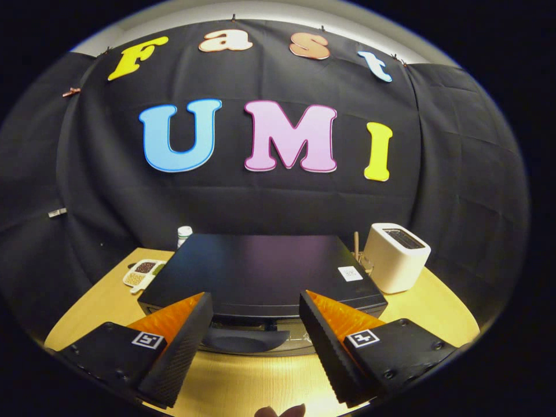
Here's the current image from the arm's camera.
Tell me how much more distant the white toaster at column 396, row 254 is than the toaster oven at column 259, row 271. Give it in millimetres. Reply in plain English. The camera's distance to the white toaster at column 396, row 254 is greater than its distance to the toaster oven at column 259, row 271 by 137 mm.
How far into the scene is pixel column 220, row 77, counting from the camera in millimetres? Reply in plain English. From the lens, pixel column 220, row 77 is about 527 mm away.
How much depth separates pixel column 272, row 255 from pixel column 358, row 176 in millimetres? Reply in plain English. The difference in camera distance, pixel column 358, row 176 minus pixel column 272, row 255, is 433 mm.
